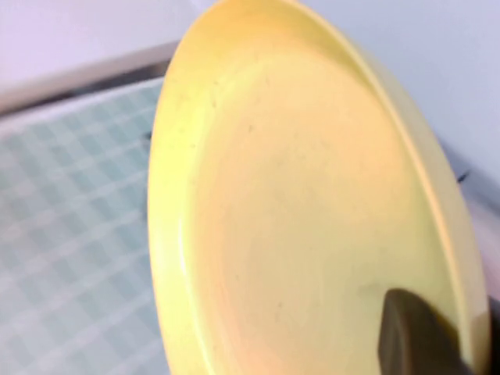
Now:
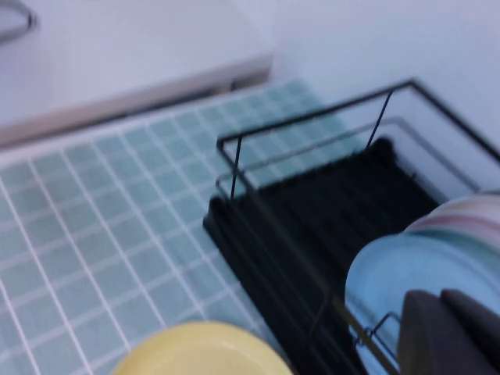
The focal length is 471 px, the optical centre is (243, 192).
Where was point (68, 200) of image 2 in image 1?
[16, 190]
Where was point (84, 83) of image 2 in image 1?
[27, 64]
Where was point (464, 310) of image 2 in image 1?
on the gripper
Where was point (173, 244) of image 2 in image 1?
[126, 233]
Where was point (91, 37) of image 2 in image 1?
[33, 11]
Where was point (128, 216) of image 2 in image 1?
[79, 204]
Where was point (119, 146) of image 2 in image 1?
[67, 130]
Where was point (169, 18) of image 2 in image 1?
out of view
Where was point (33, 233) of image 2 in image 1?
out of view
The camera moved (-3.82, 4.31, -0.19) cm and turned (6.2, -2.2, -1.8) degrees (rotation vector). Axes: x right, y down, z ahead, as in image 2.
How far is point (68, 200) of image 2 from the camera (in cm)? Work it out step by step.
Match in image 1: (16, 190)
Lens distortion: small
With the camera's turn undone = (16, 190) rotated by (-6.2, 2.2, 1.8) degrees = (36, 234)
Disparity in y = 234 - 200 = 34 px
Pixels from centre = 234 - 192 = 42 px
Depth = (focal length * move down - pixels from centre * move ahead) / disparity = (471 * 4.31 - 42 * (-0.19)) / 34 = (2030.01 - (-7.98)) / 34 = 2037.99 / 34 = 59.9 cm
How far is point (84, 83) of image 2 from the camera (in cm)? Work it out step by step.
Match in image 1: (27, 64)
Lens distortion: small
With the camera's turn undone = (27, 64) rotated by (-6.2, 2.2, 1.8) degrees = (56, 113)
Disparity in y = 113 - 83 = 30 px
Pixels from centre = 113 - 192 = -79 px
Depth = (focal length * move down - pixels from centre * move ahead) / disparity = (471 * 4.31 - (-79) * (-0.19)) / 30 = (2030.01 - 15.01) / 30 = 2015 / 30 = 67.2 cm
